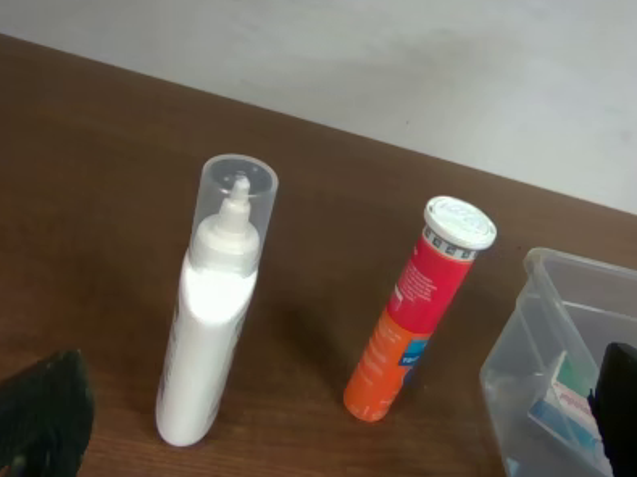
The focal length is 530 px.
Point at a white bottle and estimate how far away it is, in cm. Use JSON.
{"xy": [241, 181], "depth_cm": 20.0}
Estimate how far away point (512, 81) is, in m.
0.612
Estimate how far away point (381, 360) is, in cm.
27.8
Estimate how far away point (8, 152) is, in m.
0.394
